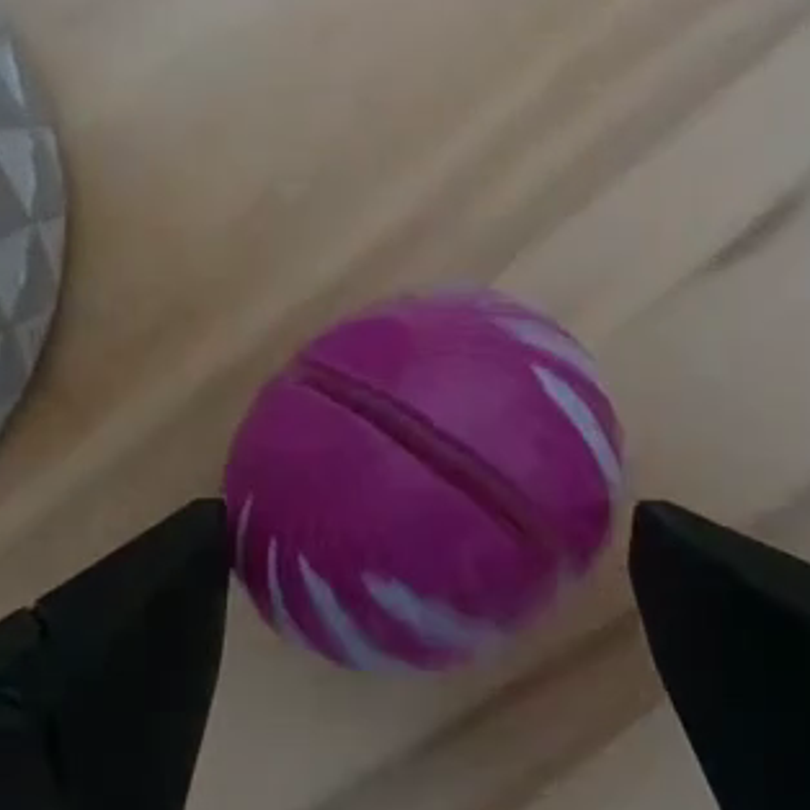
<question>To pick up the purple ball, how wide is it across, in centimeters? Tell me briefly.</question>
<answer>Probably around 5.3 cm.</answer>
<question>Depth to the purple ball, please. Use centimeters. Tell me briefly.</question>
<answer>Roughly 9.7 cm.</answer>
